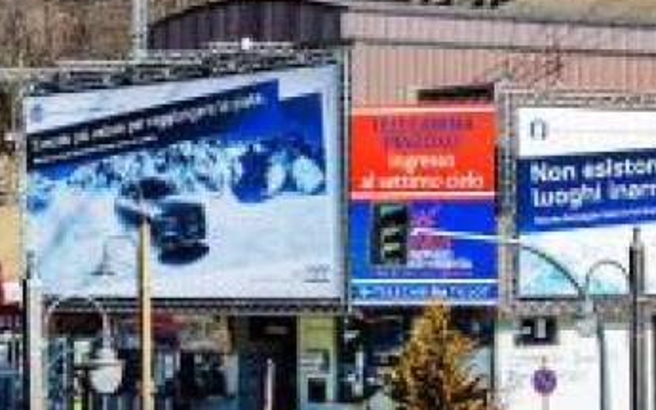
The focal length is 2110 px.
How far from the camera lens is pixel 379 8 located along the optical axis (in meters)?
57.7

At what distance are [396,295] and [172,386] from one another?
7585mm

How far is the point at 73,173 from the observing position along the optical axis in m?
58.3

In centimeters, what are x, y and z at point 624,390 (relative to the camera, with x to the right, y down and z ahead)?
(701, 438, 4983)

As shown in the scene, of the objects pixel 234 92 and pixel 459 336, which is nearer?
pixel 459 336

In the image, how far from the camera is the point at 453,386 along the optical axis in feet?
138

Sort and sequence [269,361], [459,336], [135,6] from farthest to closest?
[135,6] > [269,361] > [459,336]

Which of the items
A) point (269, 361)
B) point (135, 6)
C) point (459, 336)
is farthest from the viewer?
point (135, 6)

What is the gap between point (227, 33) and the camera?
62.8m

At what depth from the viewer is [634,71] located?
5763 cm

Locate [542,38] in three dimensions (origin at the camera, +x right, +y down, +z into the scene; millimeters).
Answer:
(6386, -4943, 62927)

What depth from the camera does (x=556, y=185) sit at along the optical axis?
49568 millimetres

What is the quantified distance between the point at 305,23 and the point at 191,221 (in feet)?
25.2

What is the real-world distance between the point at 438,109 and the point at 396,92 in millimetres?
3718

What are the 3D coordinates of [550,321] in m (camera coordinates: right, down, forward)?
(5.20, 2.73, 49.32)

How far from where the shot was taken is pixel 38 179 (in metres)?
59.5

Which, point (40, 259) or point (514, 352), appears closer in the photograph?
point (514, 352)

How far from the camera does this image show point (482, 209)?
49.2 metres

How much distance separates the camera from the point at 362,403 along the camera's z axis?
1971 inches

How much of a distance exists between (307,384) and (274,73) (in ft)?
25.3

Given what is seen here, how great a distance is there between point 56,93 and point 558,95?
627 inches

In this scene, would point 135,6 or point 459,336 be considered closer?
point 459,336

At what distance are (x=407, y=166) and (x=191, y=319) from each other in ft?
32.6
